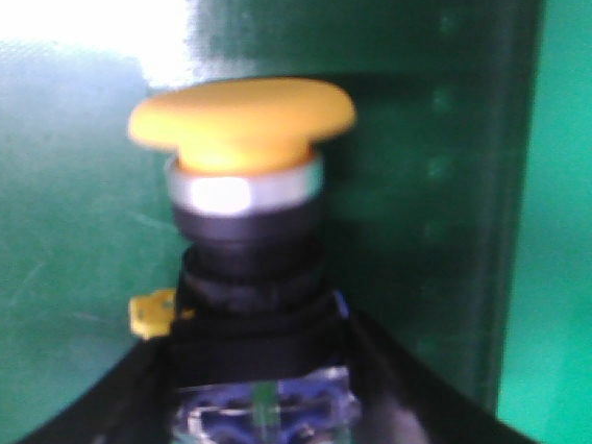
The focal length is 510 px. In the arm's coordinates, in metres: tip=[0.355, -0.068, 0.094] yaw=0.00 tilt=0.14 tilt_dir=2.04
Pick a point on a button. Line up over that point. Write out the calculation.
Button: at (243, 187)
Where the gripper would land: (265, 356)
Error right in the picture ≈ -0.001 m
Error up in the picture ≈ 0.045 m
Picture right, in the arm's axes = (cos(yaw), sin(yaw)) = (cos(0.00), sin(0.00)) = (1.000, 0.000)
Picture up, in the arm's axes = (-sin(yaw), cos(yaw)) = (0.000, 1.000)
Move = error right * picture right + error up * picture up = -0.001 * (1.000, 0.000) + 0.045 * (0.000, 1.000) = (-0.001, 0.045) m
Goal = tip + move = (0.355, -0.068) + (-0.001, 0.045) = (0.354, -0.023) m
Length of the move = sqrt((-0.001)^2 + 0.045^2) = 0.045 m
Lined up to begin with (within 0.02 m)? 0.045 >= 0.02, so no
